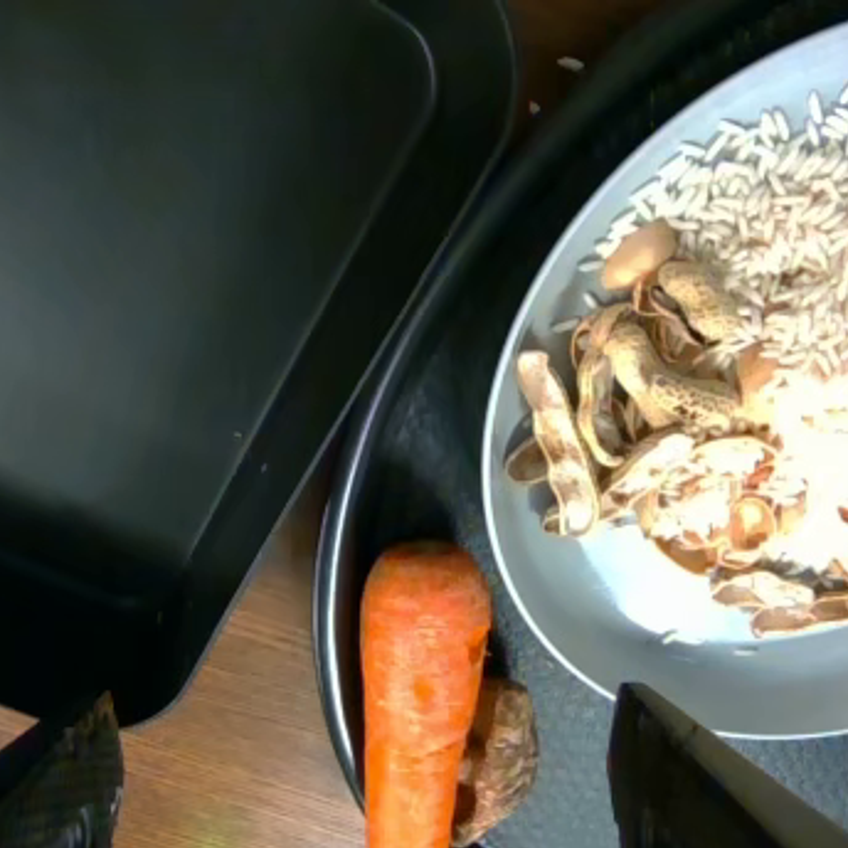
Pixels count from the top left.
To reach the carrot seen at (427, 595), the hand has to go right.
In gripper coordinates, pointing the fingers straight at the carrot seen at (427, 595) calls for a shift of 14 millimeters to the right and 46 millimeters down.
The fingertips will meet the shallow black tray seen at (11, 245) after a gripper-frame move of 83 millimeters to the left, 32 millimeters up and 115 millimeters forward.
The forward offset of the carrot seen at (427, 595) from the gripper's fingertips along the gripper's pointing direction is 88 millimeters.
